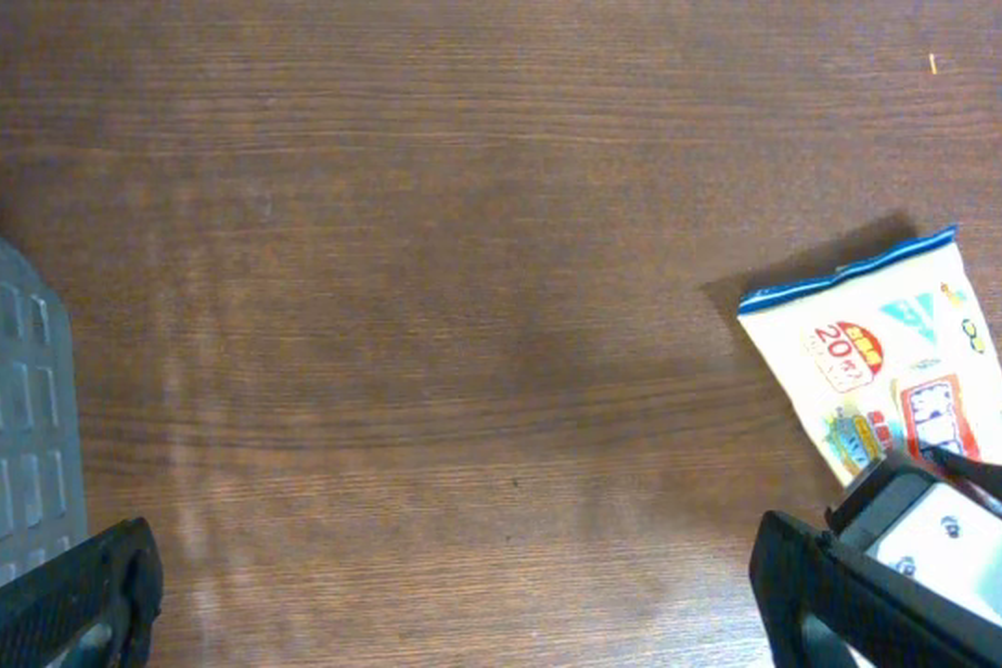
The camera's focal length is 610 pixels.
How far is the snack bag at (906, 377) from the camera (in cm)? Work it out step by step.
True size: about 11.2 cm
Edges: (802, 418), (992, 344)
Size in the image = sqrt((992 - 802)^2 + (418 - 344)^2) = 204 px
Distance = focal length * true size / size in the image = 610 * 11.2 / 204 = 33.5 cm
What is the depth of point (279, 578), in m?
0.31
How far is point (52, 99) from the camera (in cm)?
32.4
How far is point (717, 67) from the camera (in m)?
0.36
